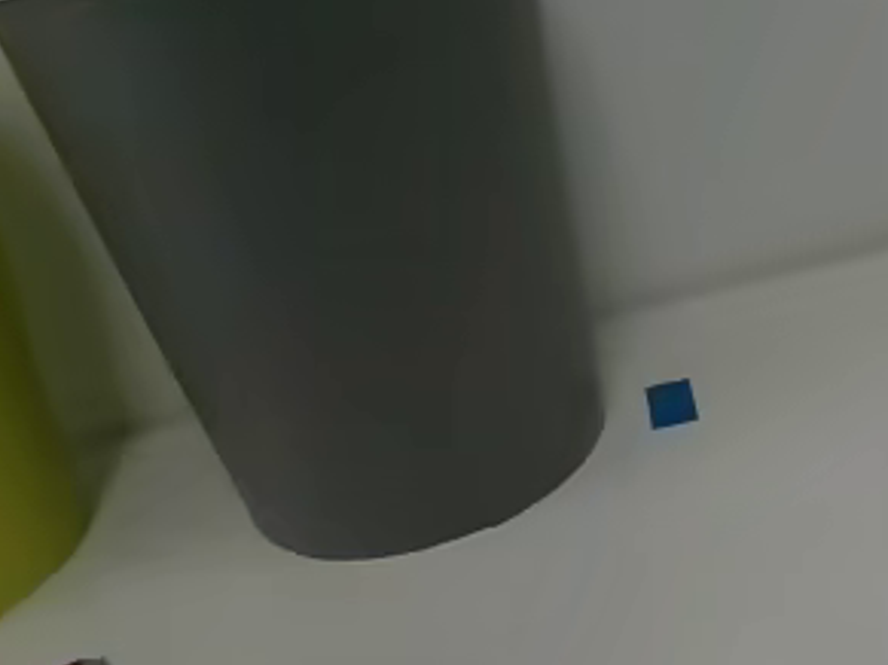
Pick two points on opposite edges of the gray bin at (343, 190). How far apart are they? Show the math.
Real span ≈ 15.9 cm
Edges: (137, 298), (558, 163)
Span in pixels = sqrt((558 - 137)^2 + (298 - 163)^2) = 442 px
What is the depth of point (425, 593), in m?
0.421
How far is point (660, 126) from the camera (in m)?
0.547
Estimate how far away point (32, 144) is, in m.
0.553
